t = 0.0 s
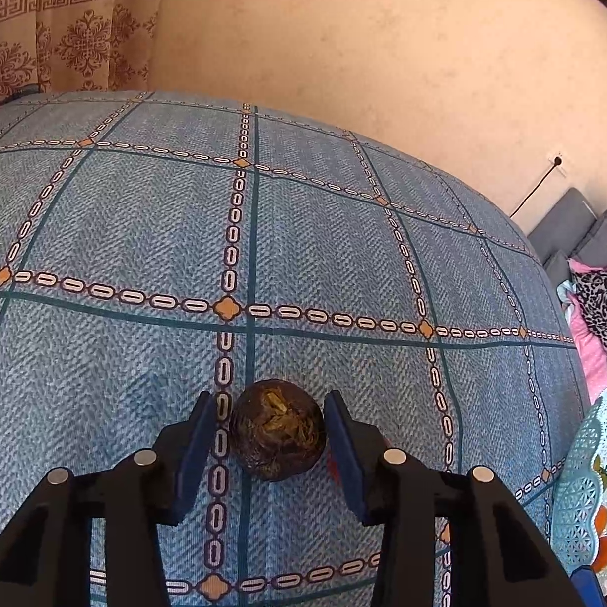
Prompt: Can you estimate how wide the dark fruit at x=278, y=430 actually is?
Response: Best guess: 0.036 metres.

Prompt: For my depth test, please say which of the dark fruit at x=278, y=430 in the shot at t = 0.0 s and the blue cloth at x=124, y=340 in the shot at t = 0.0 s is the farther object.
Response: The blue cloth is further away.

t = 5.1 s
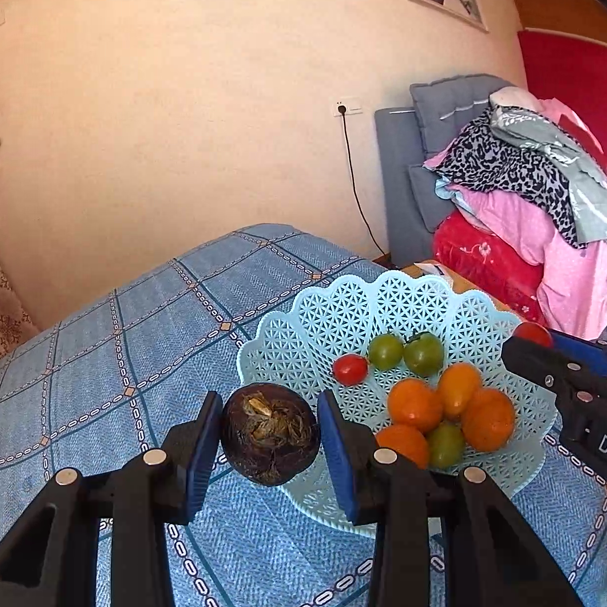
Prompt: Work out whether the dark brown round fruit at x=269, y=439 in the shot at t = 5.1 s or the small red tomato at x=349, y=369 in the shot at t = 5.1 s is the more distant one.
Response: The small red tomato.

